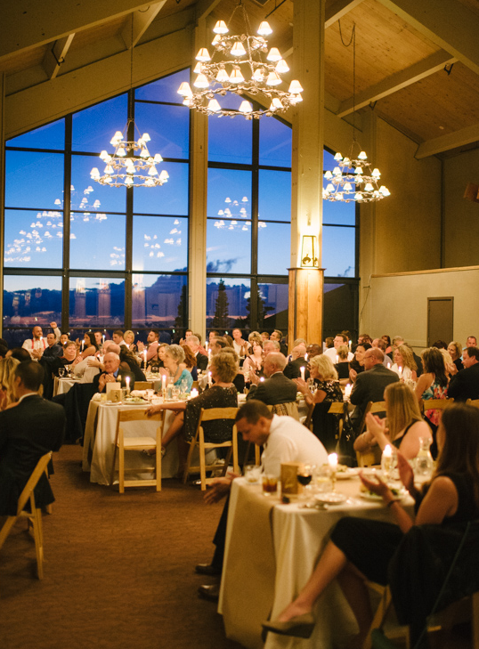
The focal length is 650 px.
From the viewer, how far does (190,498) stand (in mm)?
5716

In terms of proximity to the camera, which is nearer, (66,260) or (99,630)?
(99,630)

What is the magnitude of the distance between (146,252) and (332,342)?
5656 mm

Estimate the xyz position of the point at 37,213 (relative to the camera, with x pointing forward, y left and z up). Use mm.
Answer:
(14173, 4407, 2433)

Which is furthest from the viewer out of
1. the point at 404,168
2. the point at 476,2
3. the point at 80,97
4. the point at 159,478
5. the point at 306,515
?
the point at 404,168

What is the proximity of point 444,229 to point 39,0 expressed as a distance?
1155cm

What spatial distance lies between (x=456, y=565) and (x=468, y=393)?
385 cm

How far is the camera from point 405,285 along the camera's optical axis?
1523cm

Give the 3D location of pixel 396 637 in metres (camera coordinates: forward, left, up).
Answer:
(3.16, -0.75, -1.50)

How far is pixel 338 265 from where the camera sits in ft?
54.5

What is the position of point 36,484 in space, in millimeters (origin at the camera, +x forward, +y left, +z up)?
(3881, 1210, -953)

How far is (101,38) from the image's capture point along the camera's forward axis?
14.0 m

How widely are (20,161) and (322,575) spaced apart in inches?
516

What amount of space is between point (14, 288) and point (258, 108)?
7149 mm

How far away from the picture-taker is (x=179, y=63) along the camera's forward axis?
14.9 meters

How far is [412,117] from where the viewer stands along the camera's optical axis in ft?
52.2

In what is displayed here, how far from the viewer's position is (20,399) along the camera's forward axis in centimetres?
390

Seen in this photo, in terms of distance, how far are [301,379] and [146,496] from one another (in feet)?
6.94

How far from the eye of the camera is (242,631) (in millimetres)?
3123

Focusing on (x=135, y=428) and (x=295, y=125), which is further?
(x=295, y=125)

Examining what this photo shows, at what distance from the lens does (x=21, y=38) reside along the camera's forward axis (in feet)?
29.5

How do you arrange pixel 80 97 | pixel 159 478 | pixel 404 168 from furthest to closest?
pixel 404 168 > pixel 80 97 > pixel 159 478

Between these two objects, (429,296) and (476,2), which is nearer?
(476,2)
